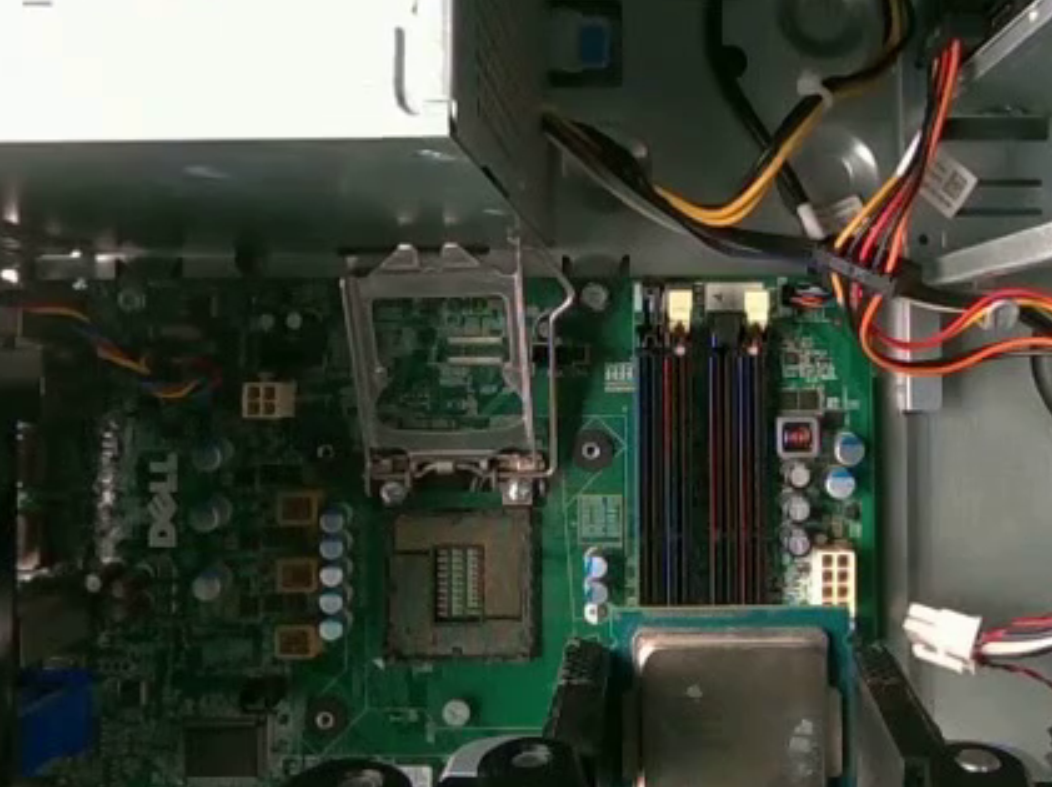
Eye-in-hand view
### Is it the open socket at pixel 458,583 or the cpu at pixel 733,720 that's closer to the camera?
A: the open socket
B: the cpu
B

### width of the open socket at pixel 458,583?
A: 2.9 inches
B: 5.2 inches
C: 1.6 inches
C

